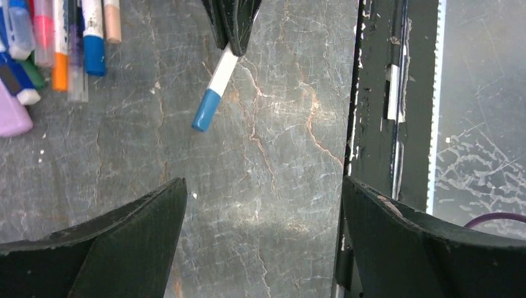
What's the depth of the blue cap located at <93, 43> in this frame, in inches? Use a full sentence.
Seen from the camera, the blue cap located at <93, 43> lies at a depth of 8.8 in.
how long the blue cap located at <93, 43> is, in inches? Use a full sentence.
The maximum extent of the blue cap located at <93, 43> is roughly 1.3 in.
Can you tell how far the pink highlighter located at <15, 120> is from the camera, in inches? Use a full sentence.
The depth at the pink highlighter located at <15, 120> is 8.1 in.
Kindly provide the distance between the pink highlighter located at <15, 120> and the blue cap located at <93, 43>. Give it in inches. Use a full sentence.
The pink highlighter located at <15, 120> and the blue cap located at <93, 43> sit about 3.3 in from each other.
